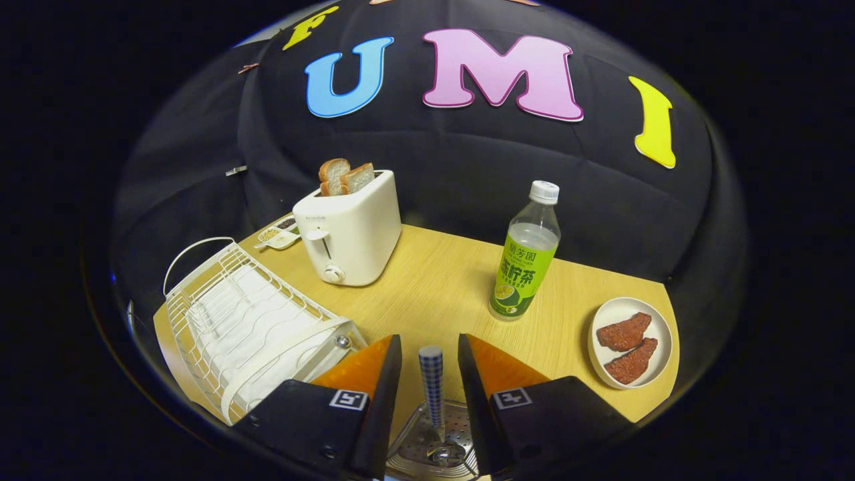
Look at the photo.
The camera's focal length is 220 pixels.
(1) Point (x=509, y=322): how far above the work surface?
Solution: 0.0 cm
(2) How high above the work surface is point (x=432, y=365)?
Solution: 13.7 cm
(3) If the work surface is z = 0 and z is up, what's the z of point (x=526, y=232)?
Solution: 15.4 cm
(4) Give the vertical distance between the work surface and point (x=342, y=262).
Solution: 6.7 cm
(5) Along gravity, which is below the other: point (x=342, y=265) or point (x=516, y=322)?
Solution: point (x=516, y=322)
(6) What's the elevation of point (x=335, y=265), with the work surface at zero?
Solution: 5.9 cm
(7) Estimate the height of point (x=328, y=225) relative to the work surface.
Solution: 13.6 cm
